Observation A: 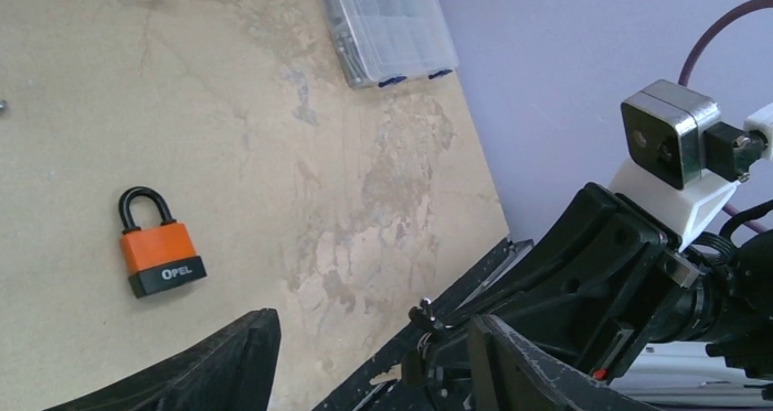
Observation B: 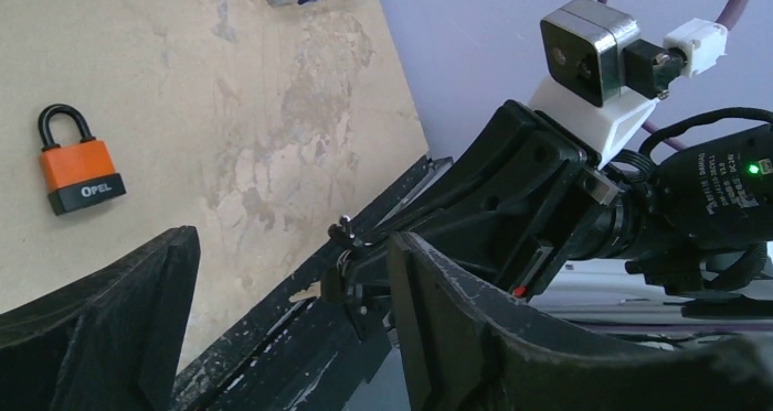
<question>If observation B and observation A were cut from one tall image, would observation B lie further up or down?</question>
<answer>Down</answer>
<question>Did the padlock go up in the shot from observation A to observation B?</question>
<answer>Yes</answer>
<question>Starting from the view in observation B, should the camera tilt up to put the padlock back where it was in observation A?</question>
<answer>Yes</answer>
